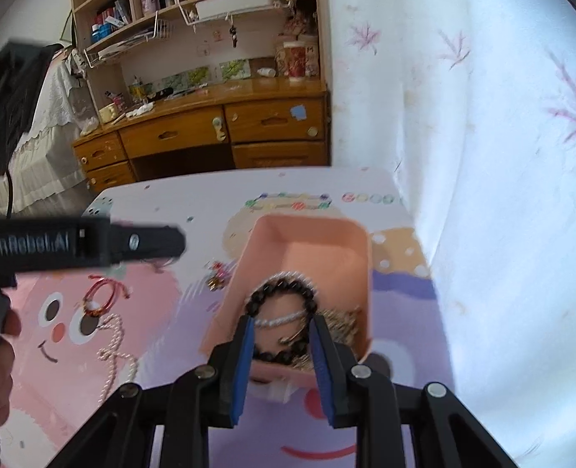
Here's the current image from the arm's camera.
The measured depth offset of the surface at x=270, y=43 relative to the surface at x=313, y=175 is 563 millimetres.
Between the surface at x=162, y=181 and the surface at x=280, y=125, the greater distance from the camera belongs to the surface at x=280, y=125.
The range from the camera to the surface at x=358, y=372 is 73 millimetres.
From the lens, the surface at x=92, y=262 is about 68 millimetres away.
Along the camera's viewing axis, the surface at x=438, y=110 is 242 millimetres out.
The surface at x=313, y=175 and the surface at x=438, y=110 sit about 250 millimetres from each other.
